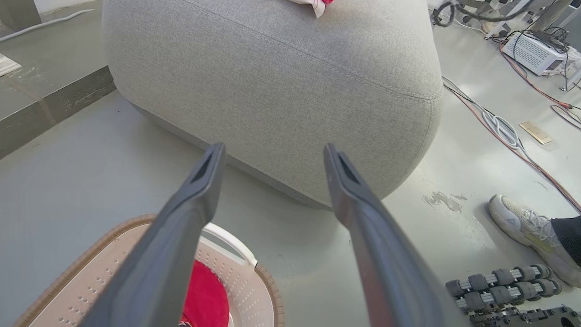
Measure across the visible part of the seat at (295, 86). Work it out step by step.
Physical span ~ 51.9 cm
Opposite edges: (116, 86), (442, 86)
Span in the image = 442 - 116 = 326 px
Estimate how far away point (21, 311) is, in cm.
30.3
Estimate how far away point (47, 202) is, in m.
0.40
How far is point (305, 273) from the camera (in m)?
0.43
